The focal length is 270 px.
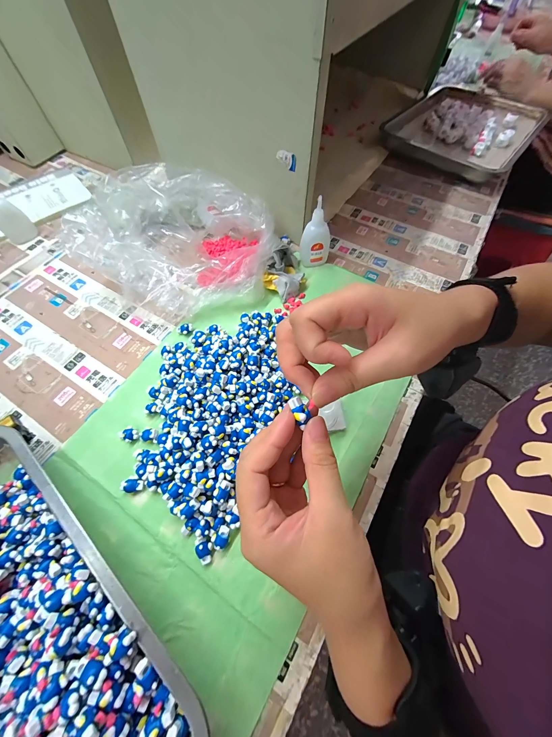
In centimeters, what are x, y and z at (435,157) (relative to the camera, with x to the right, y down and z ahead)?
(28.9, -38.1, 48.0)

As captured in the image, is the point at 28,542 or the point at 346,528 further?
the point at 28,542

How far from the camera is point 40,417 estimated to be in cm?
31.6

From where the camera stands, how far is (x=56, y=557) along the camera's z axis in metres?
0.235

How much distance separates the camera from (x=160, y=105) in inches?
15.53

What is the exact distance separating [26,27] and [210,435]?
0.687m

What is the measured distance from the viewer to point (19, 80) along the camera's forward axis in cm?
48.0

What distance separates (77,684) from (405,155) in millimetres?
802

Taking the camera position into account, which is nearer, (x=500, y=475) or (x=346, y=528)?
(x=346, y=528)

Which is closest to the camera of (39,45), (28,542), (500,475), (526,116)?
(500,475)

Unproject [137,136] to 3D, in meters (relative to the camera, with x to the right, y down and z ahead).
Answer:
(-0.256, -0.429, 0.492)

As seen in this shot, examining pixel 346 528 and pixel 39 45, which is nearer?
pixel 346 528

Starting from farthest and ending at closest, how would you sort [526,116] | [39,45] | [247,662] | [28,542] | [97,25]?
1. [526,116]
2. [39,45]
3. [97,25]
4. [28,542]
5. [247,662]

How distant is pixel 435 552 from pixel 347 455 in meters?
0.113

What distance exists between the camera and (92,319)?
38.1cm

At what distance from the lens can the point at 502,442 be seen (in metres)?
0.182

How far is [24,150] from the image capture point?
0.537m

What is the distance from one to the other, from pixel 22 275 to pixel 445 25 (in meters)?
0.859

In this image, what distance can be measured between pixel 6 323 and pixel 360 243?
0.550 m

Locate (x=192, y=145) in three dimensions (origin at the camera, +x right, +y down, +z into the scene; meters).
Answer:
(-0.135, -0.360, 0.428)

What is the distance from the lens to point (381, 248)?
0.438 metres

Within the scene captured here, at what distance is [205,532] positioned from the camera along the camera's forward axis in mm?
247

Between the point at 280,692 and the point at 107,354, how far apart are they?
386mm
